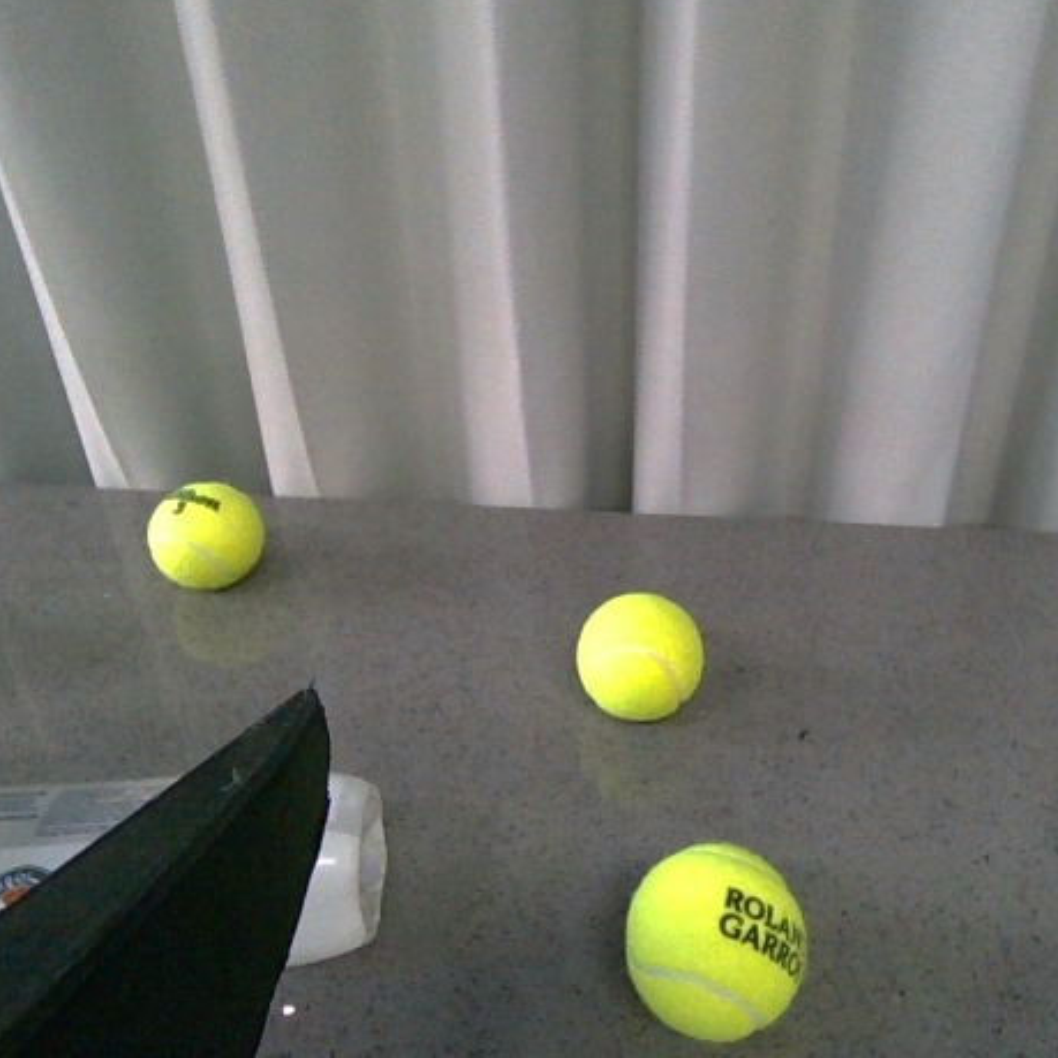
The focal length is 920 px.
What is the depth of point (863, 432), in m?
0.673
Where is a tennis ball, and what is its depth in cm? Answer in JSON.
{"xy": [715, 925], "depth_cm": 32.3}
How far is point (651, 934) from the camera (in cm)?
33.0
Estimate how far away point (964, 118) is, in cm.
54.1
